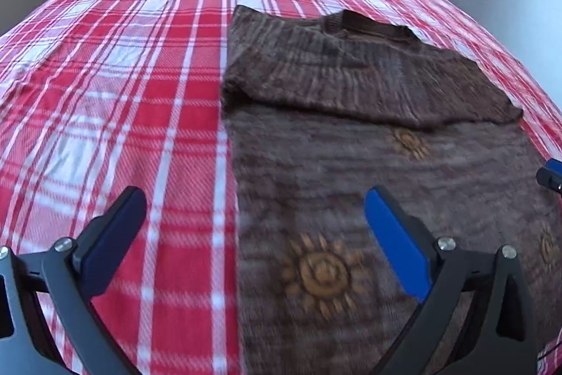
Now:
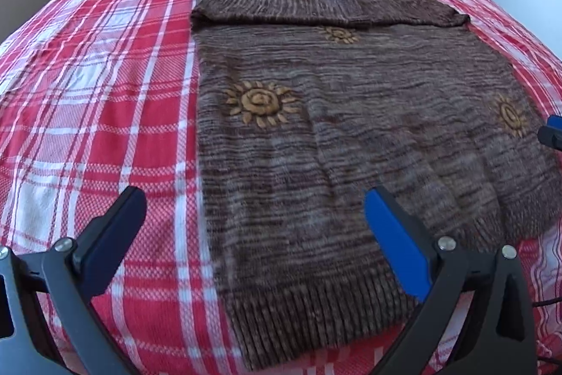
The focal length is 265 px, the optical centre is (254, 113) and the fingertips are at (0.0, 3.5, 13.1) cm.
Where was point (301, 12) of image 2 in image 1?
[363, 98]
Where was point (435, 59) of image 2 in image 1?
[497, 181]
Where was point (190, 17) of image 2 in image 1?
[221, 87]
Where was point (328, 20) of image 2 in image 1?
[398, 118]
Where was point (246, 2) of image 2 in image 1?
[296, 70]
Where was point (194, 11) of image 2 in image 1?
[228, 80]
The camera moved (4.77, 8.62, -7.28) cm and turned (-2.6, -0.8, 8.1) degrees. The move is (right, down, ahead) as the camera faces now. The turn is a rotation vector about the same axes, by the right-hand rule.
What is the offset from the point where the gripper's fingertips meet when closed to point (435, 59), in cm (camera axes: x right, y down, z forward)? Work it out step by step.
Match in image 1: (497, 181)
Lens distortion: too large to triangulate
Depth by eye ≈ 25.4 cm
Right of the camera ≈ 21.4 cm
Down from the camera ≈ -6.4 cm
Offset = (right, down, depth) − fingertips = (21.4, -6.4, 25.4) − (0.0, 3.5, 13.1) = (21.4, -9.9, 12.3) cm
Between the fingers? no
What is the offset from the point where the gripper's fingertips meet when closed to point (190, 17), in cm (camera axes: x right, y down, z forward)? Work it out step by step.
Match in image 1: (221, 87)
Lens distortion: too large to triangulate
Depth by eye ≈ 28.6 cm
Right of the camera ≈ -7.4 cm
Down from the camera ≈ -11.1 cm
Offset = (right, down, depth) − fingertips = (-7.4, -11.1, 28.6) − (0.0, 3.5, 13.1) = (-7.4, -14.6, 15.5) cm
Between the fingers? no
